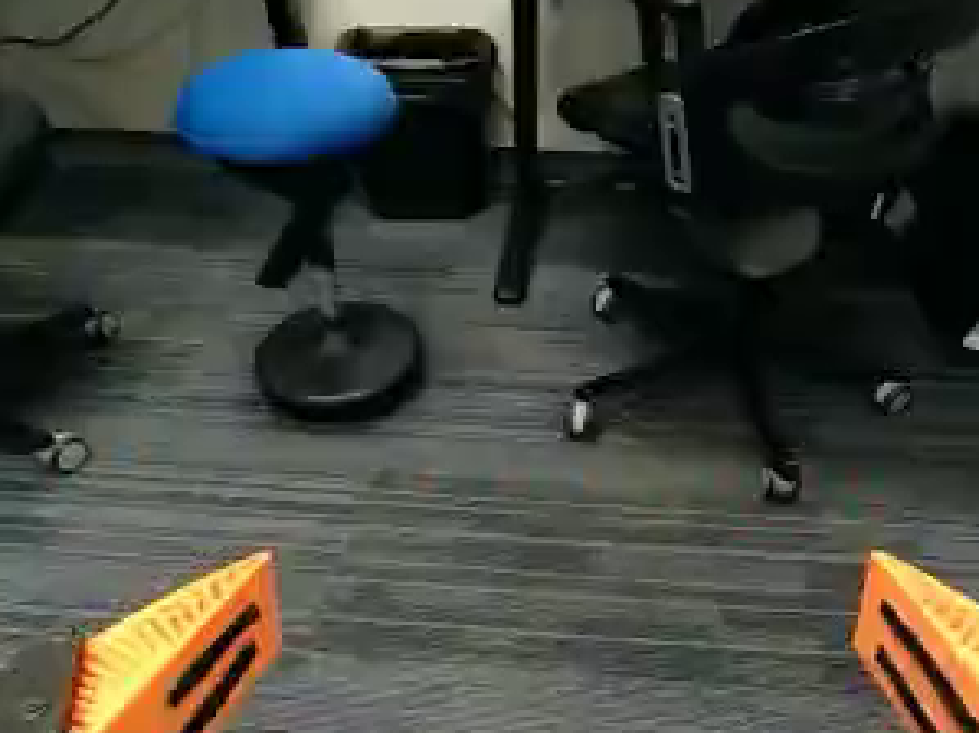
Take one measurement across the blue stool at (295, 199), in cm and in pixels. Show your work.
True size ≈ 60.2 cm
Opposite edges: (281, 51), (317, 416)
Size in pixels = √((317 - 281)² + (416 - 51)²) = 367 px
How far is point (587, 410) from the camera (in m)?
1.420
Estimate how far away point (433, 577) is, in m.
1.199
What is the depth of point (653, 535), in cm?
126.8
